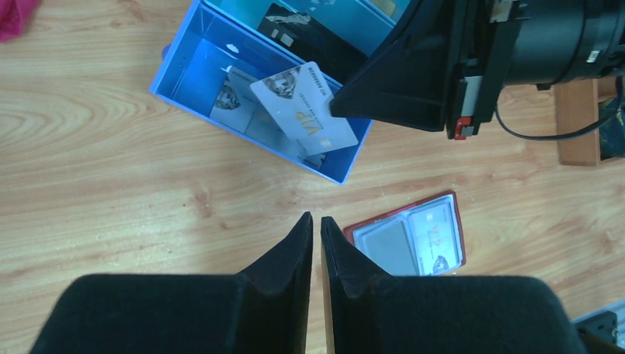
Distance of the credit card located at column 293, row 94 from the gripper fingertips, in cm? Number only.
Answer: 11.8
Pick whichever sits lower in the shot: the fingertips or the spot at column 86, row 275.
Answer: the spot at column 86, row 275
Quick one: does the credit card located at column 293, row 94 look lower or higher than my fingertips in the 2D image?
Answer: higher
